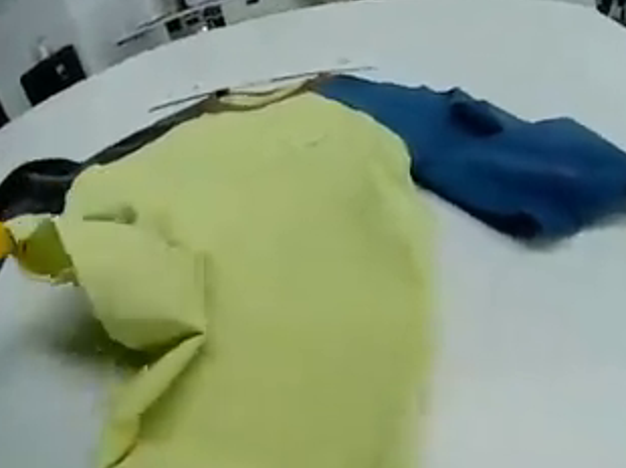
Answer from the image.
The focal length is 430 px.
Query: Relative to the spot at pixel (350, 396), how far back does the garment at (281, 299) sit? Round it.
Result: about 0.05 meters
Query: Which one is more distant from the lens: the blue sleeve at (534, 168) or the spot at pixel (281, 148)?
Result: the spot at pixel (281, 148)
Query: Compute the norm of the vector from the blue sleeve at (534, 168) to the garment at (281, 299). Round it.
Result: about 0.16 meters
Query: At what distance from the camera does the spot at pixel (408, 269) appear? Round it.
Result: about 0.19 meters
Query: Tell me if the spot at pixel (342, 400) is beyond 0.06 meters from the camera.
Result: yep
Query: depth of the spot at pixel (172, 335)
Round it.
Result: about 0.18 meters
